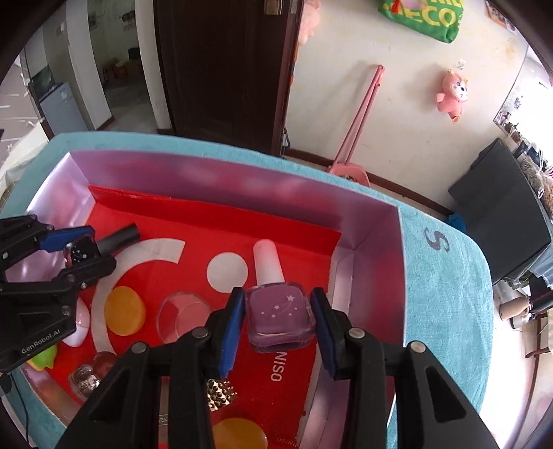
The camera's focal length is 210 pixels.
Would you need to subtract from the teal cloth at column 450, row 301's x-coordinate to reach the centre's x? -> Yes.
Which side of centre would the teal cloth at column 450, row 301 appear on in a copy of this photo wrongly mirrored left-to-right once, right or left? -> Left.
